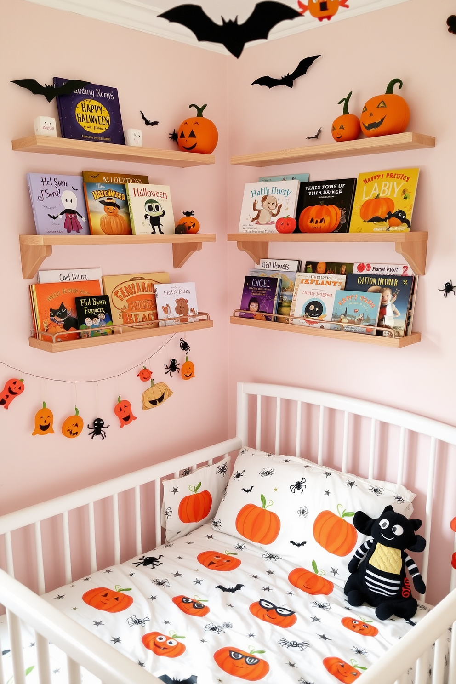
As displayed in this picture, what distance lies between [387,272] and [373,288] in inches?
3.1

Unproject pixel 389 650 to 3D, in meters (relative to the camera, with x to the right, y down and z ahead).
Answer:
(0.34, 0.64, 1.20)

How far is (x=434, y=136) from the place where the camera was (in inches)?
71.5

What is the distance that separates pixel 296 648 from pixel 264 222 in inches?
57.0

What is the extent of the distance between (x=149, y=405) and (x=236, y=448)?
1.43 feet

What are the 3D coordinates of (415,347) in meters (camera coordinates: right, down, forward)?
(0.64, 0.02, 1.97)

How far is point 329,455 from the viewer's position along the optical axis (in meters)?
2.29

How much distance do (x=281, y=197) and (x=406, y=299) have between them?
0.62m

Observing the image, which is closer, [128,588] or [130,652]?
[130,652]

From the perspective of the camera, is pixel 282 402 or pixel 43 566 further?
pixel 282 402

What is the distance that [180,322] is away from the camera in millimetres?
2227

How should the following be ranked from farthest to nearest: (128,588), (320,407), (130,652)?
1. (320,407)
2. (128,588)
3. (130,652)

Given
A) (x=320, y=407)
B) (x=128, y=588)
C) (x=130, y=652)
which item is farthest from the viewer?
(x=320, y=407)

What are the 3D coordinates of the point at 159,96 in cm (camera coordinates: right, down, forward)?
(-26, -92, 215)

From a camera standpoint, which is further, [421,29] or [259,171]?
[259,171]

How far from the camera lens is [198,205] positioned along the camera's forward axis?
2381 mm

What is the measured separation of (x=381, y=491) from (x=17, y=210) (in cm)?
150

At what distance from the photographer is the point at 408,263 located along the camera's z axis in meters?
1.87

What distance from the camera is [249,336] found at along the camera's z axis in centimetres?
254

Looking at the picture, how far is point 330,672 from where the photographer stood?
1.50m

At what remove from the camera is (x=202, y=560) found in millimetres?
2041

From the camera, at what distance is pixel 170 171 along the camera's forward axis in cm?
225

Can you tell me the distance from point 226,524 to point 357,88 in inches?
64.8
